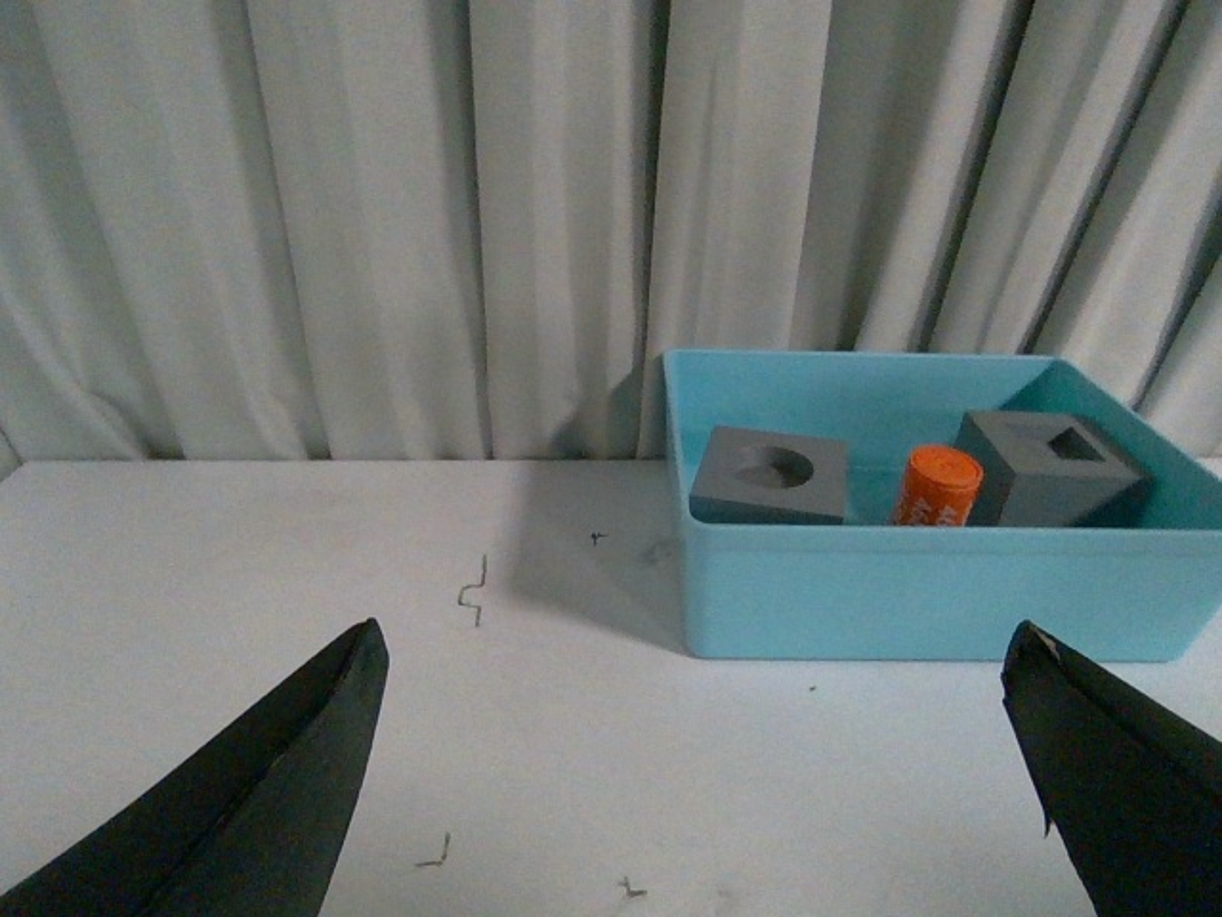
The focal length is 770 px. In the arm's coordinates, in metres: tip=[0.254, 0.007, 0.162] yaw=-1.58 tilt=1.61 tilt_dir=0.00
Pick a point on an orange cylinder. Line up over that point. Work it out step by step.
Orange cylinder: at (944, 476)
Where the gripper would land: below the image
Offset right in the image ~ 0.192 m
Offset up in the image ~ 0.313 m
Image right, in the arm's axes = (cos(yaw), sin(yaw)) = (cos(-1.58), sin(-1.58)) = (-0.009, -1.000)
Image up, in the arm's axes = (-sin(yaw), cos(yaw)) = (1.000, -0.009)
Move = offset right * image right + offset up * image up = 0.192 * (-0.009, -1.000) + 0.313 * (1.000, -0.009) = (0.311, -0.195) m
Goal = tip + move = (0.254, 0.007) + (0.311, -0.195) = (0.565, -0.188) m
Length of the move = sqrt(0.311**2 + (-0.195)**2) = 0.367 m
Already lined up (within 0.02 m)? 0.367 >= 0.02, so no
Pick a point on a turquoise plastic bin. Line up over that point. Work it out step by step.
Turquoise plastic bin: at (863, 587)
Where the gripper would land: below the image
Offset right in the image ~ 0.137 m
Offset up in the image ~ 0.258 m
Image right, in the arm's axes = (cos(yaw), sin(yaw)) = (cos(-1.58), sin(-1.58)) = (-0.009, -1.000)
Image up, in the arm's axes = (-sin(yaw), cos(yaw)) = (1.000, -0.009)
Move = offset right * image right + offset up * image up = 0.137 * (-0.009, -1.000) + 0.258 * (1.000, -0.009) = (0.257, -0.139) m
Goal = tip + move = (0.254, 0.007) + (0.257, -0.139) = (0.511, -0.132) m
Length of the move = sqrt(0.257**2 + (-0.139)**2) = 0.292 m
Already lined up (within 0.02 m)? 0.292 >= 0.02, so no
